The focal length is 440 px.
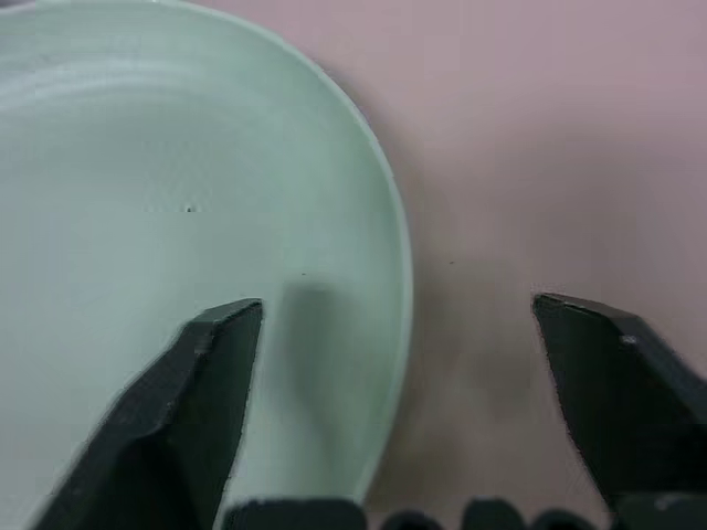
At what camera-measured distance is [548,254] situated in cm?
12.2

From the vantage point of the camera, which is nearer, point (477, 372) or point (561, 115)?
point (477, 372)

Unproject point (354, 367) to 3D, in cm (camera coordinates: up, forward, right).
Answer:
(-2.5, 10.7, 0.2)

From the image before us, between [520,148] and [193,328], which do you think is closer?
[193,328]

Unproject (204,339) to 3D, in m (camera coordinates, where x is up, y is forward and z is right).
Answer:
(-0.013, 0.074, -0.024)

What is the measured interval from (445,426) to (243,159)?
9.7 cm

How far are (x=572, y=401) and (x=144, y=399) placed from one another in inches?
3.13

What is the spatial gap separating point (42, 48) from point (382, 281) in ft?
0.456

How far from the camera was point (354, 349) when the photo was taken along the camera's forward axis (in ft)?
0.358

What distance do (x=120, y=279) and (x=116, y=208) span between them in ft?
0.079

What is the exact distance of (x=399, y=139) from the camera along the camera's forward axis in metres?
0.136

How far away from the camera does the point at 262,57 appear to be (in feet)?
0.436

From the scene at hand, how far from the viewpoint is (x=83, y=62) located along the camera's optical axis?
0.145 metres

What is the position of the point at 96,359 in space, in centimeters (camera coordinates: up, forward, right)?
(-2.6, 11.6, -6.8)

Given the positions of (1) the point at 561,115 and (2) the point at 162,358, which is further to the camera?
(1) the point at 561,115

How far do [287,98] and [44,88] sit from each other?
0.282 ft

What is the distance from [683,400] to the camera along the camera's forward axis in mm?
63

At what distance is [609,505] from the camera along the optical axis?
0.076 metres

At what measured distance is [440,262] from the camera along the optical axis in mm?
122

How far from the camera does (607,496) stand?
0.077m

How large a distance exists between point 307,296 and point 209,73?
0.266 ft

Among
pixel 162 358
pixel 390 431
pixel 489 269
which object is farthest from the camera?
pixel 489 269

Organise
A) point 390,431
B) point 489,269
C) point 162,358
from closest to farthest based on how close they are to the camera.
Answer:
1. point 162,358
2. point 390,431
3. point 489,269
